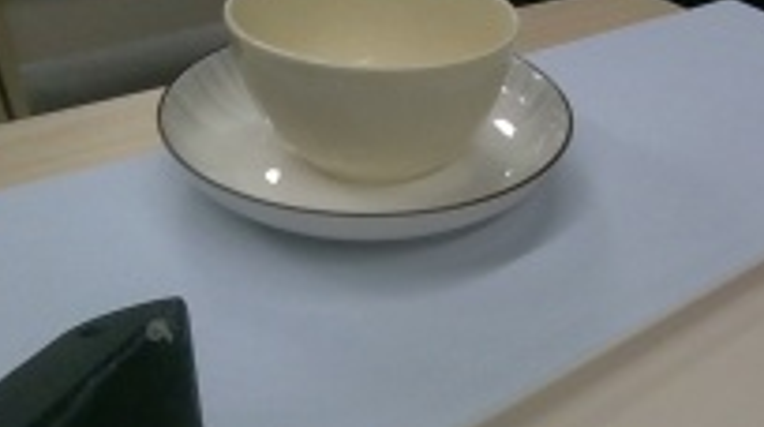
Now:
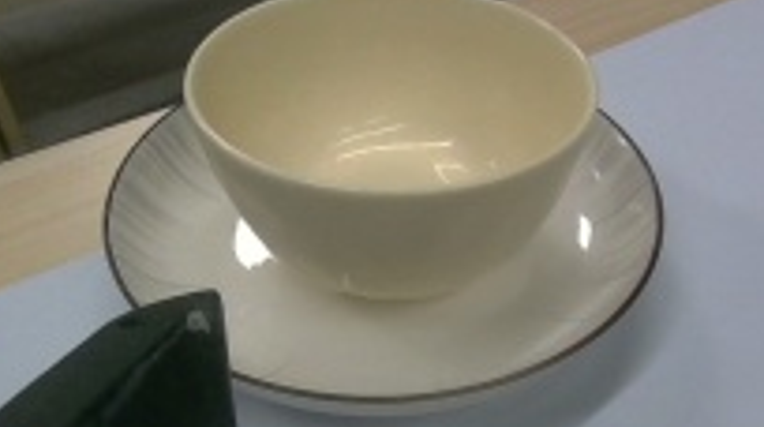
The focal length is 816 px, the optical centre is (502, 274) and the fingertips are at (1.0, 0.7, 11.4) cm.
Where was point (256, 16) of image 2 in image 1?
out of view
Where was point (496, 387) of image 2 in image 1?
[436, 209]
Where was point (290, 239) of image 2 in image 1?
[298, 119]
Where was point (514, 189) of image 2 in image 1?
[452, 82]
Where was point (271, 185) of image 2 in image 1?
[285, 65]
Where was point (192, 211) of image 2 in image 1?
[221, 126]
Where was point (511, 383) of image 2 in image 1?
[453, 211]
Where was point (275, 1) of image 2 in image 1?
out of view
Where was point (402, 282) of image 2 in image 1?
[374, 155]
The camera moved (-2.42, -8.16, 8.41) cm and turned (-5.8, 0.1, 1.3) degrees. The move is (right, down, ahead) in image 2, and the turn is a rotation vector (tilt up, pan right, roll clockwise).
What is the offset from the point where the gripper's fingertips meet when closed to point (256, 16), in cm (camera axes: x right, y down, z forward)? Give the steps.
In image 1: out of view, so can't triangulate
Estimated depth: about 25.9 cm
Right of the camera = (x - centre x) * depth / focal length = (256 - 502) * 25.9 / 816 = -7.8 cm
Down from the camera = (y - centre y) * depth / focal length = (16 - 274) * 25.9 / 816 = -8.2 cm
From the fingertips = (right, down, depth) - fingertips = (-7.8, -8.2, 25.9) - (1.0, 0.7, 11.4) = (-8.8, -8.9, 14.5) cm
Between the fingers? no
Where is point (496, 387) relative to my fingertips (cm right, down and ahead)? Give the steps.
In image 1: (436, 209)
Lens distortion: small
Without the rotation = (436, 209) rotated by (5.8, -0.1, -1.3) degrees = (431, 126)
Parallax in y = 126 - 387 = -261 px
Pixels from centre = 126 - 274 = -148 px
Depth = (focal length * move down - pixels from centre * move ahead) / parallax = (816 * (-8.16) - (-148) * 8.41) / (-261) = (-6658.56 - (-1244.68)) / (-261) = -5413.88 / (-261) = 20.7 cm
Right of the camera = (x - centre x) * depth / focal length = (496 - 502) * 20.7 / 816 = -0.2 cm
Down from the camera = (y - centre y) * depth / focal length = (387 - 274) * 20.7 / 816 = 2.9 cm
From the fingertips = (right, down, depth) - fingertips = (-0.2, 2.9, 20.7) - (1.0, 0.7, 11.4) = (-1.2, 2.2, 9.3) cm
Between the fingers? no
